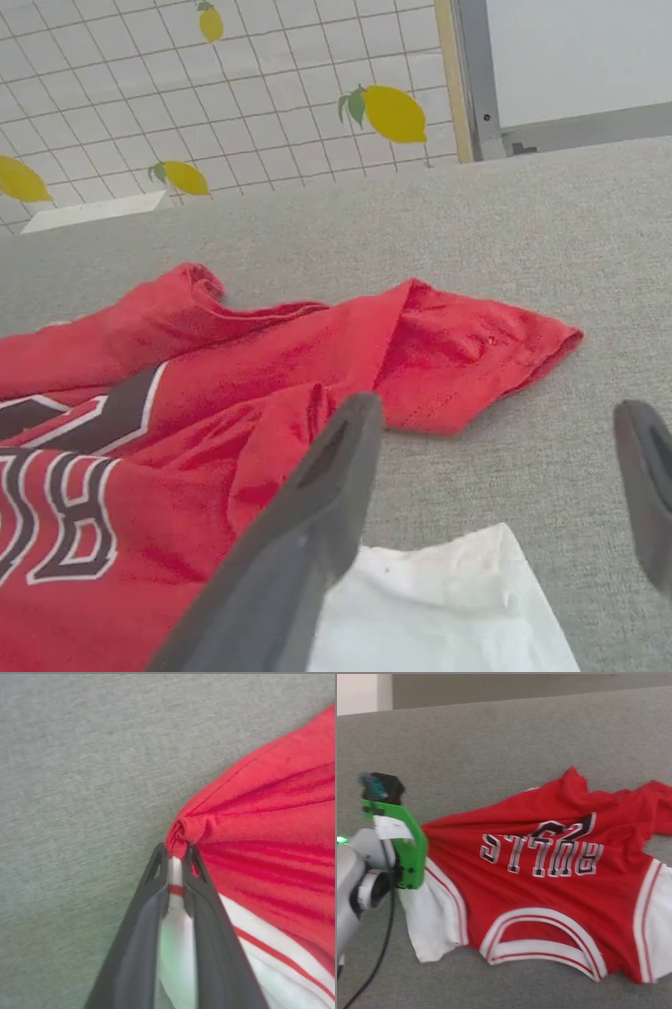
* **the lemon-patterned wall near (13, 75) z-depth:** 911 mm
* **the point at (161, 529) z-depth:** 216 mm
* **range to the point at (55, 52):** 880 mm
* **closest between the point at (615, 212) and the point at (122, 501):** the point at (122, 501)
* **3D dist the lemon-patterned wall near (13, 75) to the point at (176, 342):** 818 mm
